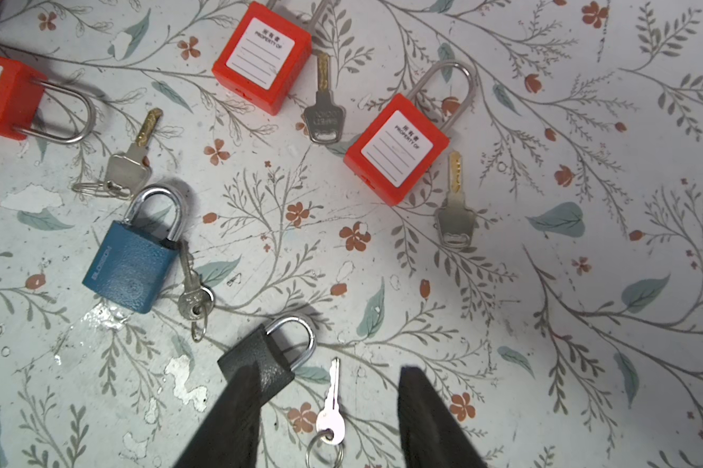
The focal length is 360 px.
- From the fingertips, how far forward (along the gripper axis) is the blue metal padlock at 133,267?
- 8.8 centimetres
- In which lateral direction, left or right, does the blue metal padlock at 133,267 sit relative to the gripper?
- left
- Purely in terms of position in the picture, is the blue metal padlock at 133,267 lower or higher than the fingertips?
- higher
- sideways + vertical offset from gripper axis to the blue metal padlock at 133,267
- left: 10.1 centimetres, down: 3.3 centimetres
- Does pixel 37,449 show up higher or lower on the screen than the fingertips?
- lower
